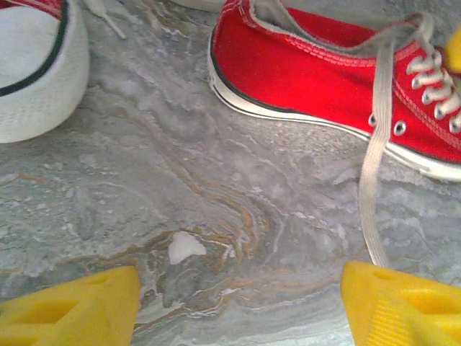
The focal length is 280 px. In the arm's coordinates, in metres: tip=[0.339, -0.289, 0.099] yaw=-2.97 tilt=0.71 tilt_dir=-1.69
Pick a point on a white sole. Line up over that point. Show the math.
White sole: pixel (429, 167)
Spot straight below the gripper: (206, 261)
Gap right in the image ≈ 0.163 m
Gap up in the image ≈ 0.065 m
Image right, in the arm's axes = (cos(yaw), sin(yaw)) = (cos(-2.97), sin(-2.97)) = (-0.985, -0.171)
Image up, in the arm's axes = (-sin(yaw), cos(yaw)) = (0.171, -0.985)
Move = gap right × image right + gap up × image up = 0.163 × (-0.985, -0.171) + 0.065 × (0.171, -0.985) = (-0.149, -0.092) m
Goal = tip + move = (0.339, -0.289) + (-0.149, -0.092) = (0.190, -0.381) m
Distance to move = √((-0.149)² + (-0.092)²) = 0.175 m
Lined up before the move (within 0.02 m)? 0.175 ≥ 0.02, so no
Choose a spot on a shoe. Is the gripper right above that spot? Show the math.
Shoe: pixel (44, 41)
Spot straight below the gripper: (206, 261)
Gap right in the image ≈ -0.084 m
Gap up in the image ≈ 0.102 m
Image right, in the arm's axes = (cos(yaw), sin(yaw)) = (cos(-2.97), sin(-2.97)) = (-0.985, -0.171)
Image up, in the arm's axes = (-sin(yaw), cos(yaw)) = (0.171, -0.985)
Move = gap right × image right + gap up × image up = -0.084 × (-0.985, -0.171) + 0.102 × (0.171, -0.985) = (0.100, -0.086) m
Goal = tip + move = (0.339, -0.289) + (0.100, -0.086) = (0.439, -0.375) m
Distance to move = √(0.100² + (-0.086)²) = 0.132 m
Lined up (within 0.02 m)? 0.132 ≥ 0.02, so no
